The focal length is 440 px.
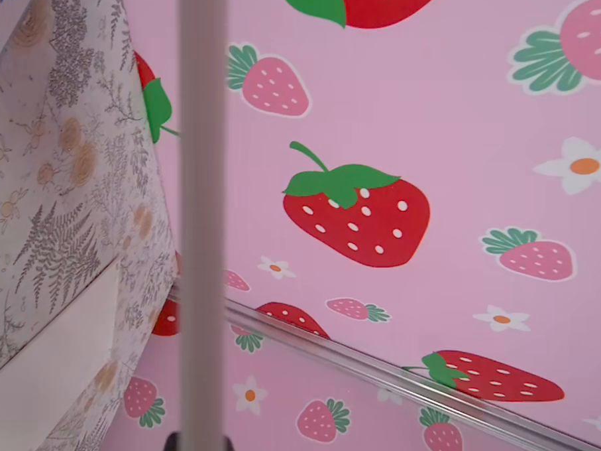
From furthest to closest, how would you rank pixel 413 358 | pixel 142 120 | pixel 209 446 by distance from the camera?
pixel 413 358 > pixel 142 120 > pixel 209 446

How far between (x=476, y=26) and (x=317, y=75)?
0.403ft

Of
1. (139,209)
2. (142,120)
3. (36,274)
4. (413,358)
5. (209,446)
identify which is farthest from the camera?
(413,358)

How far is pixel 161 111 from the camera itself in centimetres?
46.3

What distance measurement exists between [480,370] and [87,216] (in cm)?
62.5

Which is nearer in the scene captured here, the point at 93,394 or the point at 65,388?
the point at 65,388

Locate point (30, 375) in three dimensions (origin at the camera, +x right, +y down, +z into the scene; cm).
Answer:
(-25.4, 13.3, 38.7)

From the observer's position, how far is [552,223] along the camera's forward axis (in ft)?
1.523

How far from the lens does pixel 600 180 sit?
0.411m

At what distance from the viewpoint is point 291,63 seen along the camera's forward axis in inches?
15.13

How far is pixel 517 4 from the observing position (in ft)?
1.014

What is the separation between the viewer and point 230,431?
774 millimetres

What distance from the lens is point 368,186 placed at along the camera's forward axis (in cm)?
49.0

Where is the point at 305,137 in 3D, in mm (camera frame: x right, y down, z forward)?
(1, -84, 456)

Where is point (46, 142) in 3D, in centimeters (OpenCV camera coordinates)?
(-19.3, -5.8, 30.4)

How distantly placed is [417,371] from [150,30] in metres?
0.689

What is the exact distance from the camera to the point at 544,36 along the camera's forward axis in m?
0.322

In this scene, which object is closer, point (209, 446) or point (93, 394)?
point (209, 446)

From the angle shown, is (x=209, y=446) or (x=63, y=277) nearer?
(x=209, y=446)

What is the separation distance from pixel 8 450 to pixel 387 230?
448 mm

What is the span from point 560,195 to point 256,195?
0.304m

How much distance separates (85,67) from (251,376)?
0.618 meters

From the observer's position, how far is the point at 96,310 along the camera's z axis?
489mm
